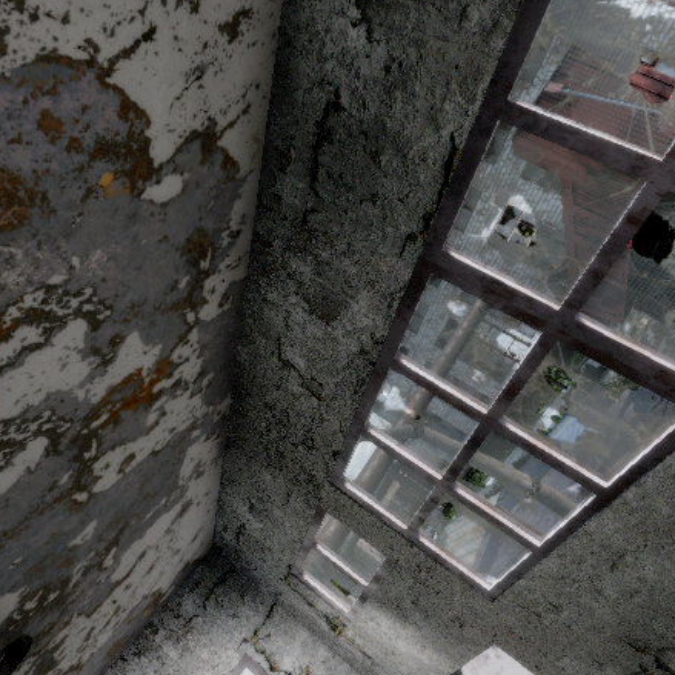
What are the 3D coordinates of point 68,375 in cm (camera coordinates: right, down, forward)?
(-219, 29, 401)

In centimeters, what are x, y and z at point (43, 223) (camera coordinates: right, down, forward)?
(-185, -72, 300)

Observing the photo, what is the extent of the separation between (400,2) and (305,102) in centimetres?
113

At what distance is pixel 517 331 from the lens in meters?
31.5

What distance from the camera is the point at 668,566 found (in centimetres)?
474

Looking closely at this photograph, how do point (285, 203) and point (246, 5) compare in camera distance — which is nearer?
point (246, 5)

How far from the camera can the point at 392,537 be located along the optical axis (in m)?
6.97

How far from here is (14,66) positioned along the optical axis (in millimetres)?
2338

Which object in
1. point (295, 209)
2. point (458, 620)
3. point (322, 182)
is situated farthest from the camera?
point (458, 620)

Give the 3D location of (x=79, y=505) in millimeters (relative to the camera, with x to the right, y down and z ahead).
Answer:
(-2703, 1719, 5293)

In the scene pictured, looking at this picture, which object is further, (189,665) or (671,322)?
(671,322)

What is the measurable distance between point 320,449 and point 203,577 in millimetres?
5746

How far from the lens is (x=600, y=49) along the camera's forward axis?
33.6 ft

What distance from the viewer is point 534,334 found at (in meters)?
31.1

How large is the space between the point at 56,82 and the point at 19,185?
62cm

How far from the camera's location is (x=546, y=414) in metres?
24.8

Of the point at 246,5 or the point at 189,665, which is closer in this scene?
the point at 246,5

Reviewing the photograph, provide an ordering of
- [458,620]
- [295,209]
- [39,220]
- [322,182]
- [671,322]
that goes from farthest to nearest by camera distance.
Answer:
[671,322] > [458,620] > [295,209] > [322,182] > [39,220]

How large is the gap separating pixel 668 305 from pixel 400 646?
992 centimetres

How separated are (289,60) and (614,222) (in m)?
9.05

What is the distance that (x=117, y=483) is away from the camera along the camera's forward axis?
576cm

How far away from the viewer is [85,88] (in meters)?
2.72

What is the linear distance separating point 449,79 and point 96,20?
7.54ft
